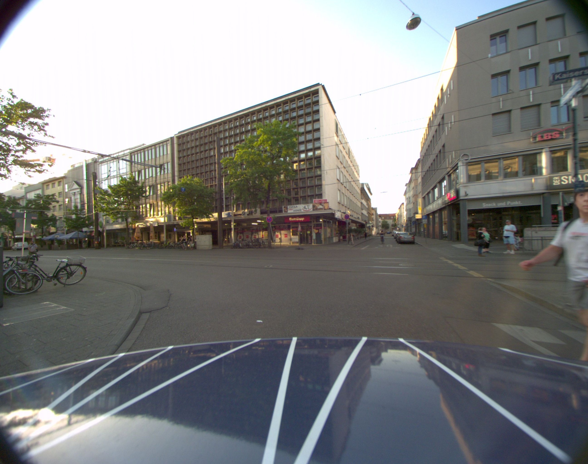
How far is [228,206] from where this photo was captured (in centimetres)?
2916

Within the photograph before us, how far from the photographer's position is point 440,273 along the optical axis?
799 cm

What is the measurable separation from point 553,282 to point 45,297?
10964 mm

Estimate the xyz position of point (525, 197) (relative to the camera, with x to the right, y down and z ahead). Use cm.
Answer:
(1824, -295, 1638)

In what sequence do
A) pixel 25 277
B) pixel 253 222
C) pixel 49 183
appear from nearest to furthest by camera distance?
pixel 25 277 → pixel 253 222 → pixel 49 183

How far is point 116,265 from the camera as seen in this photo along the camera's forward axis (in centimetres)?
1357

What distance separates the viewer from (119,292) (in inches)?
255

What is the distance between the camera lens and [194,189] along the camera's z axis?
23.0 m

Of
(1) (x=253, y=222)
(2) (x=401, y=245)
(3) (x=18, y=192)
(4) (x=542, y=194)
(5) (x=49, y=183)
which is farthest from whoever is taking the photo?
(3) (x=18, y=192)

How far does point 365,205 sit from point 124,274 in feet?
194

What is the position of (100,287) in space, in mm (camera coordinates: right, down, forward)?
(-6898, 1879, 7328)

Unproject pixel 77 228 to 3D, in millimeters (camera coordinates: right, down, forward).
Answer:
(-39500, -1076, 37432)

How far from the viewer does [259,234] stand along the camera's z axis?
27.0 meters

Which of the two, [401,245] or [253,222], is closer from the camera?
[401,245]

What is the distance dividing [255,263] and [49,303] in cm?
788

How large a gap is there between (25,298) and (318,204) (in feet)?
64.8

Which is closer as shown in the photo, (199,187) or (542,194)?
(542,194)

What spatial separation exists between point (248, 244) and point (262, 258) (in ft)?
27.1

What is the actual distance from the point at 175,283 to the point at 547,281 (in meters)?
9.04

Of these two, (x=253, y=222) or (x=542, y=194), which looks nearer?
(x=542, y=194)

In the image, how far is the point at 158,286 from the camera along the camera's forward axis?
24.0 ft

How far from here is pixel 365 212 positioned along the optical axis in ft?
200

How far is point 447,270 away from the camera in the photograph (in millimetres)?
8340
